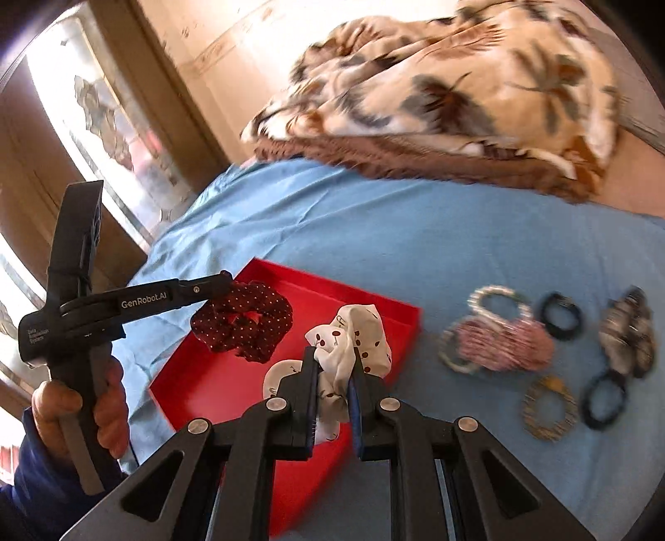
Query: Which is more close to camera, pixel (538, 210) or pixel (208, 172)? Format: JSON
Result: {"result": "pixel (538, 210)"}
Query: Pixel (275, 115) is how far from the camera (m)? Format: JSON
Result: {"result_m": 0.557}
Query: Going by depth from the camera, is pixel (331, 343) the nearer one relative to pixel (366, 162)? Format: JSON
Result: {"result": true}
